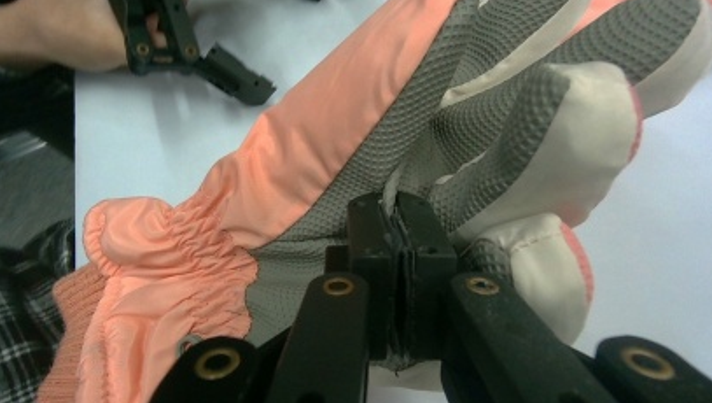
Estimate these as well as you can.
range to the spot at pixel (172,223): 17.2 centimeters
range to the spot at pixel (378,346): 7.9 centimeters
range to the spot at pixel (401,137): 10.4 centimeters
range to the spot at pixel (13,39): 24.8 centimeters
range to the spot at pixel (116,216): 17.3 centimeters
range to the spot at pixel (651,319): 14.9 centimeters
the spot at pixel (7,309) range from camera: 26.5 centimeters
